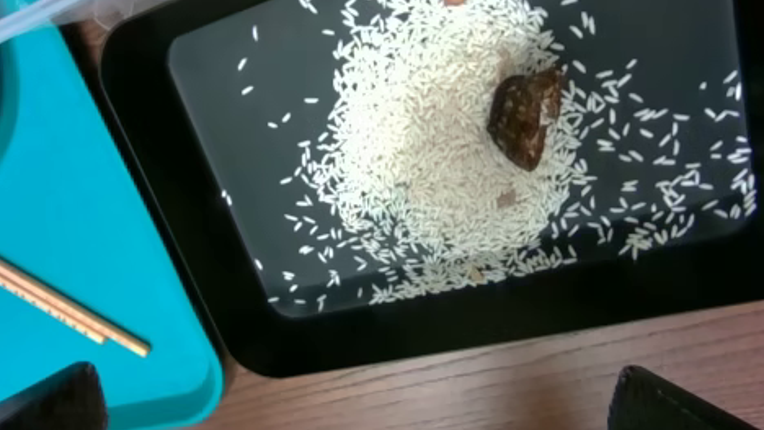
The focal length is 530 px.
Input: how far is the black tray at (748, 264) away from the gripper tips
[meters] A rough figure will do. Leave out the unit.
Output: 0.23
